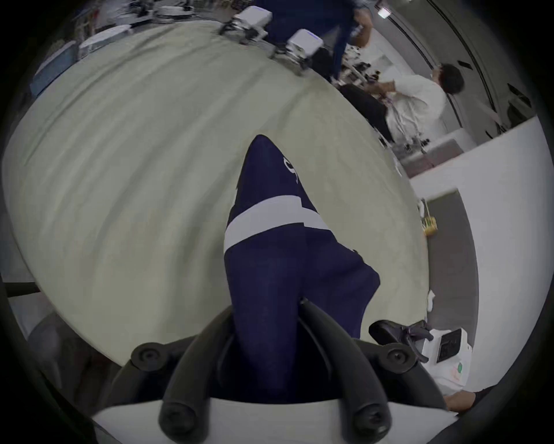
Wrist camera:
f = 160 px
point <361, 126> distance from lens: 60.2 centimeters
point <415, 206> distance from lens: 82.0 centimeters
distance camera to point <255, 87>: 28.9 centimeters
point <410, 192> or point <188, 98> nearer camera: point <188, 98>
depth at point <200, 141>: 19.5 centimeters
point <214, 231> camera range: 18.0 centimeters
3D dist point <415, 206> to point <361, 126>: 65.4 centimeters
